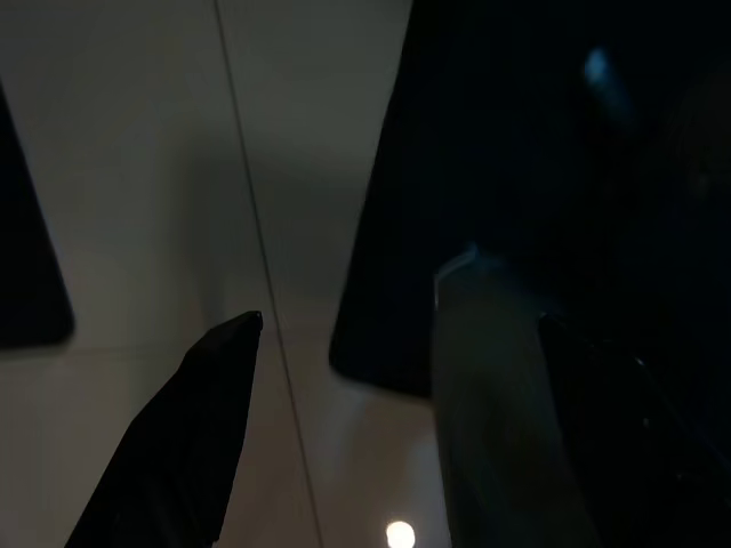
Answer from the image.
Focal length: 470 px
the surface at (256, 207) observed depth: 590 millimetres.
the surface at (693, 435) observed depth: 67 millimetres.
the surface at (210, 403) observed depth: 77 millimetres.
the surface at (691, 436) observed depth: 67 millimetres.
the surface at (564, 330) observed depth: 100 millimetres.
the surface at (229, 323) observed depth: 102 millimetres.
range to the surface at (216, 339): 90 millimetres.
